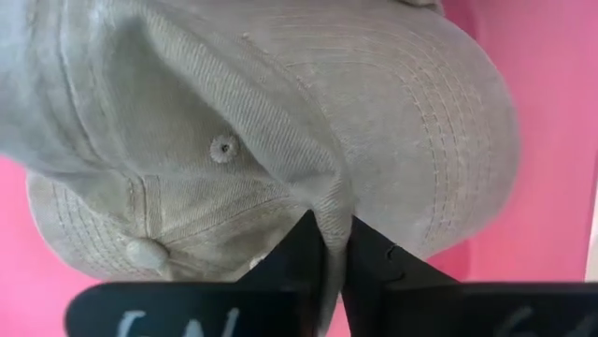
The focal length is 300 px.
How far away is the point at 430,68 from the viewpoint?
110 millimetres

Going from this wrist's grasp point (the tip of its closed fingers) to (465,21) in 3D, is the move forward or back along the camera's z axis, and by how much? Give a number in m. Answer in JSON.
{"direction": "forward", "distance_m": 0.052}

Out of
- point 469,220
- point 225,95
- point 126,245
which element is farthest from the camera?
point 469,220

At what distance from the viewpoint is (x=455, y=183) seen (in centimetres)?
11.9

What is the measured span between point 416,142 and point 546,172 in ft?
0.405

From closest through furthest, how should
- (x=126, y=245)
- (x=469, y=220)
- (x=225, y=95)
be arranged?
1. (x=225, y=95)
2. (x=126, y=245)
3. (x=469, y=220)

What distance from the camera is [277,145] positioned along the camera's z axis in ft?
0.281

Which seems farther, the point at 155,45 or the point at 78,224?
the point at 78,224

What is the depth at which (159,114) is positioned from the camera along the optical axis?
0.094 meters

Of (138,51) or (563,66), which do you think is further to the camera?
(563,66)

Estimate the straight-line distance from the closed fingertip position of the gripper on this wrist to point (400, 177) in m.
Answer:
0.031

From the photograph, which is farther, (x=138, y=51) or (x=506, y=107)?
(x=506, y=107)

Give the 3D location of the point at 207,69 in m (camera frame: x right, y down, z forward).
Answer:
(-0.026, -0.028, 0.085)

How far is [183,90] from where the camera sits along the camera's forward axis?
3.61 inches

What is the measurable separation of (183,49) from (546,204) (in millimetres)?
214

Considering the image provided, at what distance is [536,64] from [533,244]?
4.32 inches

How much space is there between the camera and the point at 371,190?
10.9 cm

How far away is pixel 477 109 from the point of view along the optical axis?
0.380ft

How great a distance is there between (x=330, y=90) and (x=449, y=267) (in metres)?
0.150

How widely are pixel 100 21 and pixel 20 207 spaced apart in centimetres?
12.1

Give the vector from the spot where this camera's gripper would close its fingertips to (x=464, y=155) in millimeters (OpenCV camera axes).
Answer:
(53, -25, 8)

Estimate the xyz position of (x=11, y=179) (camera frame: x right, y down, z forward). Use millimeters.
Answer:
(-141, 4, 146)

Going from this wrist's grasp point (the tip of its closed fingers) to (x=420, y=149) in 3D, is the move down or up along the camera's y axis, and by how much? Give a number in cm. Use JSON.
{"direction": "up", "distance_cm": 2.7}

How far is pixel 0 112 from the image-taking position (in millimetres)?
87

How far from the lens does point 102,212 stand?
0.104 metres

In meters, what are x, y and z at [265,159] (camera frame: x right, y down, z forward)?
(-0.010, -0.003, 0.088)

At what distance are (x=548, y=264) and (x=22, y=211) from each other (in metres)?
0.303
